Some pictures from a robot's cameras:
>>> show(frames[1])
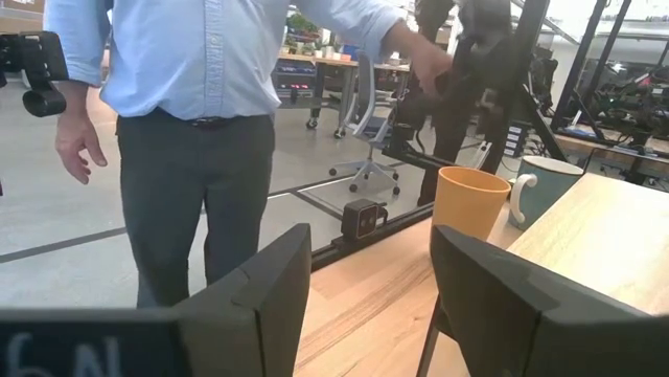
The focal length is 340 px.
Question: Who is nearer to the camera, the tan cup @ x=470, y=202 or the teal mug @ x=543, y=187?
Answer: Should be the tan cup.

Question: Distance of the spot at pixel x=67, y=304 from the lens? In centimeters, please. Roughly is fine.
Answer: It's roughly 129 cm from the lens.

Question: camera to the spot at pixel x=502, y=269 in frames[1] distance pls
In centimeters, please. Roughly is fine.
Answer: Around 8 cm.

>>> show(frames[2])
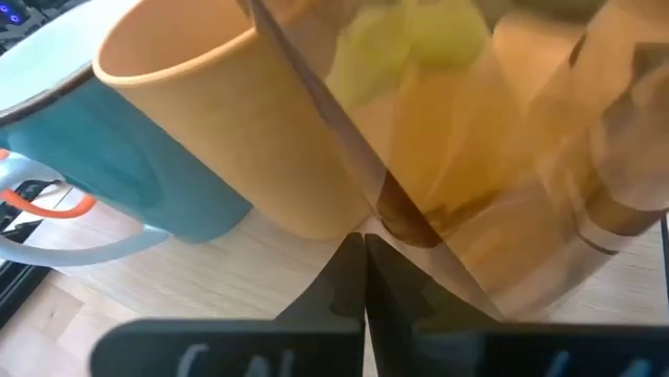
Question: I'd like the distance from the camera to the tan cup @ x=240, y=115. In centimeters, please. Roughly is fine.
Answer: That's 11 cm.

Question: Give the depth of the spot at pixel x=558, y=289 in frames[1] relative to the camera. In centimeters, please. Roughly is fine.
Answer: About 7 cm from the camera.

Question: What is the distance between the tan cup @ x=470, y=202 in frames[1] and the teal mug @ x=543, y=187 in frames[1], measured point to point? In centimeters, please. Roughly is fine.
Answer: approx 25 cm

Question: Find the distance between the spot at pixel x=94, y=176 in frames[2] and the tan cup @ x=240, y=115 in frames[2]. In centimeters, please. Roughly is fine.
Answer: About 10 cm apart.

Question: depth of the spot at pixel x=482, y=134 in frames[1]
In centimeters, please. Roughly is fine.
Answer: Approximately 76 cm.

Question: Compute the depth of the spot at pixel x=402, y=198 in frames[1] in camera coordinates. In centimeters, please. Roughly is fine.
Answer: The depth is 286 cm.

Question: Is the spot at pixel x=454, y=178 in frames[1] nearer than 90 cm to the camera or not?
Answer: Yes

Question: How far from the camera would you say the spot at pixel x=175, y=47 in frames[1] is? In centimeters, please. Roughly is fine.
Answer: Estimated at 59 cm.

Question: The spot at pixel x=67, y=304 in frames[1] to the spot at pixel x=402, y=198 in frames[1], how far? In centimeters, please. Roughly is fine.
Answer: Roughly 226 cm.

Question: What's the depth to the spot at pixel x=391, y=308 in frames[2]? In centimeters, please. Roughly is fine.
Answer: The camera is 7 cm from the spot at pixel x=391, y=308 in frames[2].

